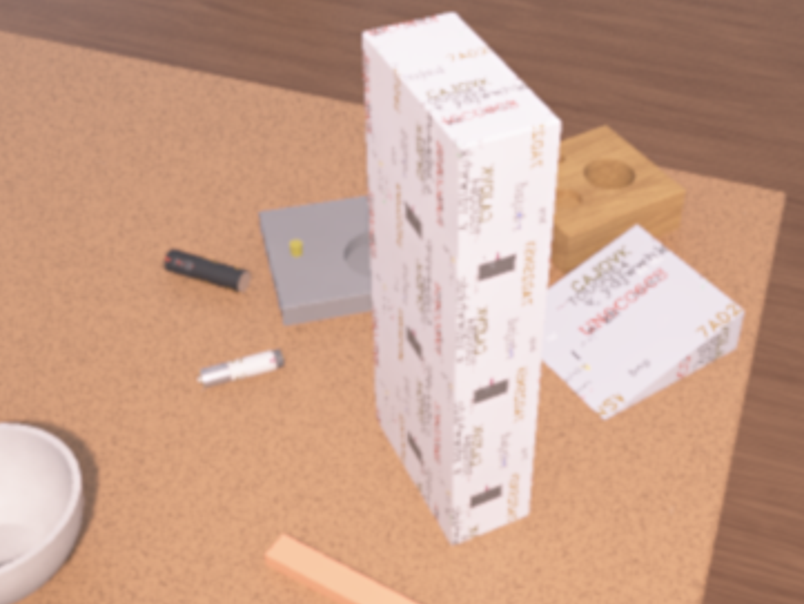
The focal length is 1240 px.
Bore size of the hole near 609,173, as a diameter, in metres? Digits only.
0.033
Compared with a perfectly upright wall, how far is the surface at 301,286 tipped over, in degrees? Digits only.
90
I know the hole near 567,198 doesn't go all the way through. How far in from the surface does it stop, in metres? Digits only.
0.006
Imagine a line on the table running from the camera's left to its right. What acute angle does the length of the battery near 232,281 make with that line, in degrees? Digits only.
25
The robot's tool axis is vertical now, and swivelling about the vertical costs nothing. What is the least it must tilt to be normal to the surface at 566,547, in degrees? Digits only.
0
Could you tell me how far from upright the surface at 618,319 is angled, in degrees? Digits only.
74
